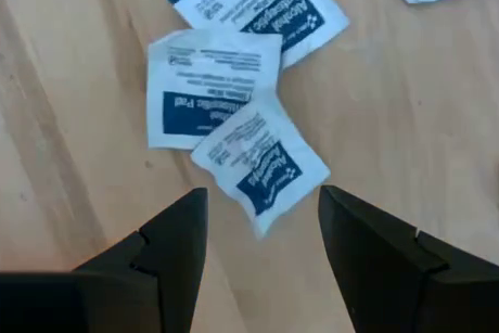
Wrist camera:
If a horizontal line swept down the image from its top edge, which would it touch first, the white sachet at pixel (x=266, y=168) or the packet at pixel (x=213, y=66)?
(a) the white sachet
(b) the packet

b

In pixel coordinates where y counts downward from the top row, which of the white sachet at pixel (x=266, y=168) or the packet at pixel (x=213, y=66) has the smaller y value?
(a) the white sachet
(b) the packet

b

